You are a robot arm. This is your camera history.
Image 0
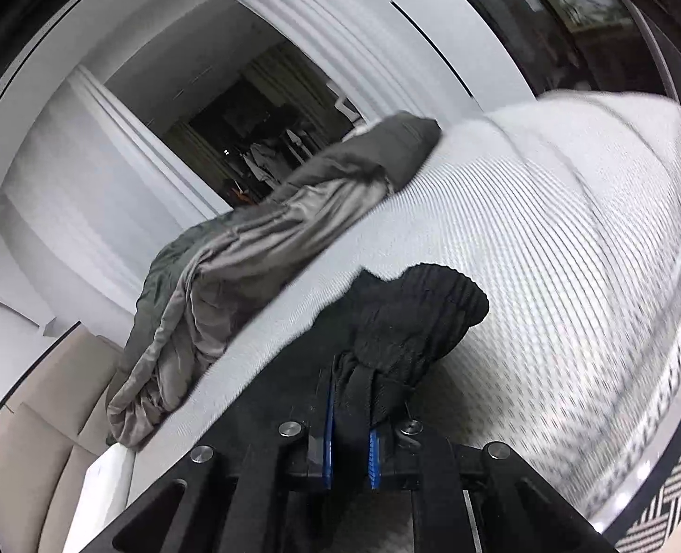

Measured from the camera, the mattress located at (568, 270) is 0.196 m away.
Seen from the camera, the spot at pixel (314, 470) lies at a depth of 0.063 m.
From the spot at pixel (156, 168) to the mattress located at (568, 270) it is 2.090 m.
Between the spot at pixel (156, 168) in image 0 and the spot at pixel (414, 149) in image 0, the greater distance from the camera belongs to the spot at pixel (156, 168) in image 0.
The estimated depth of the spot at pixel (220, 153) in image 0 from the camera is 3.357 m.
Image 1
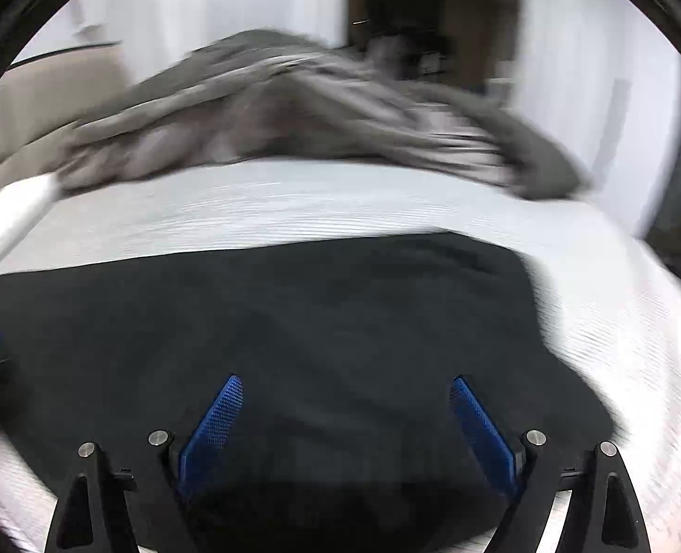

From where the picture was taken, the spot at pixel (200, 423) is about 0.076 m away.
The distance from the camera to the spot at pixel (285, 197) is 0.443 m.
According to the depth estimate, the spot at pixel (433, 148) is 0.566 m from the camera.
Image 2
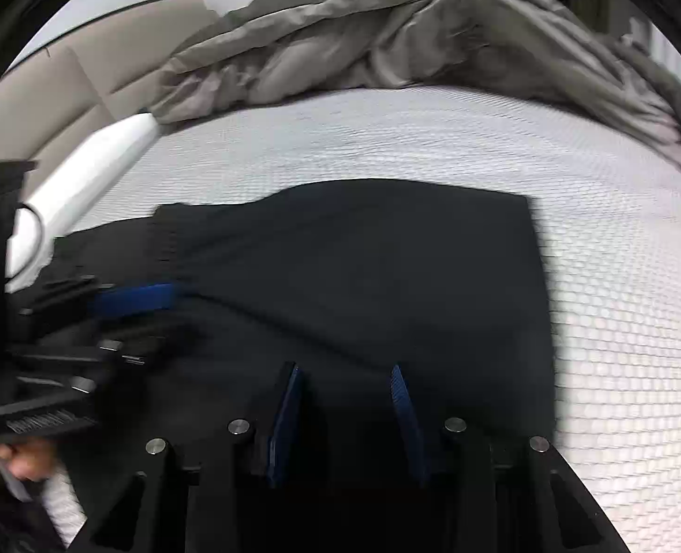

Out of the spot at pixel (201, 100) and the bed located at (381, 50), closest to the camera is the bed located at (381, 50).
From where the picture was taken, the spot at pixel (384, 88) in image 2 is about 0.462 m away.
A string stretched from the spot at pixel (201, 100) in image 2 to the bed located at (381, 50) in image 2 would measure 0.411 m.
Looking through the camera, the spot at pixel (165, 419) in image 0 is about 0.759 m away.
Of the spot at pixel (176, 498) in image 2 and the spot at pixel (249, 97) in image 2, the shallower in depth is the spot at pixel (176, 498) in image 2.
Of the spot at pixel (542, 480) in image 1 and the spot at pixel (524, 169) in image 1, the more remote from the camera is the spot at pixel (524, 169) in image 1.
